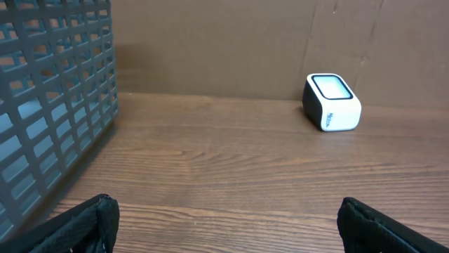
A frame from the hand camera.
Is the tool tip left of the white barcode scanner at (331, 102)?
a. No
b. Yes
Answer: b.
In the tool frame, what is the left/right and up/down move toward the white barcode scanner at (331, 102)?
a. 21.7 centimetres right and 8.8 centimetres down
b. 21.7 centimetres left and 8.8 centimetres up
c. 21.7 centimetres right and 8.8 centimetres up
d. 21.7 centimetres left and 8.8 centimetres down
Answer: a.
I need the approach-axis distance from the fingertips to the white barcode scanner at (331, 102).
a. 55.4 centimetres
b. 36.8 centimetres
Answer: b.
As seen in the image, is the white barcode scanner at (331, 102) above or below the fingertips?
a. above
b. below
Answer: a.
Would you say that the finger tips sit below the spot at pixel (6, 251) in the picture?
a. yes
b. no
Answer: b.
